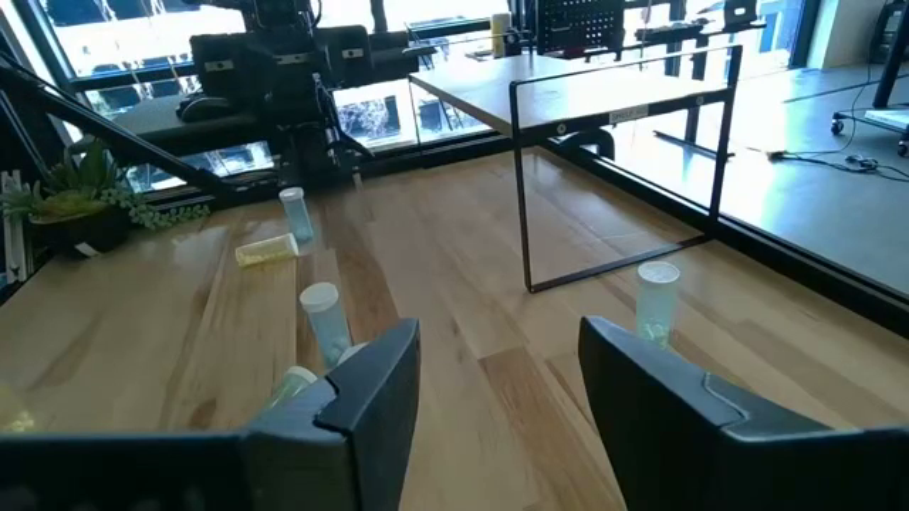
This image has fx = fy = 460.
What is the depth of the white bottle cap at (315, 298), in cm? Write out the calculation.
True span ≈ 2.6 cm
Opposite edges: (302, 303), (337, 291)
Span in pixels = √((337 - 302)² + (303 - 291)²) = 37 px
Depth = focal length · true span / span in pixels = 460 · 2.6 / 37 = 32.3 cm
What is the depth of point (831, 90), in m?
3.94
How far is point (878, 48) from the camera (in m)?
4.35
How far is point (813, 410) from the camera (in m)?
0.27
